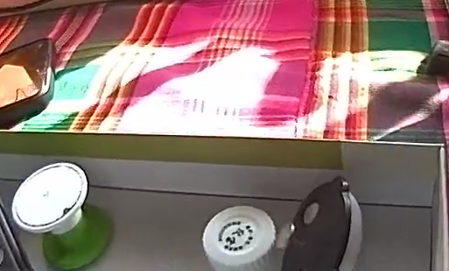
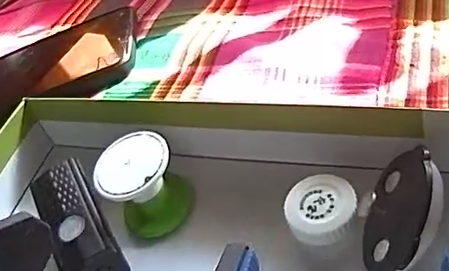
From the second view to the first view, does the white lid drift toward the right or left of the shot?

Left.

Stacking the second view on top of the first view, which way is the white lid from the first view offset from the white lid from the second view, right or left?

Left.

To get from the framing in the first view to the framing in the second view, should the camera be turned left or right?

Left.

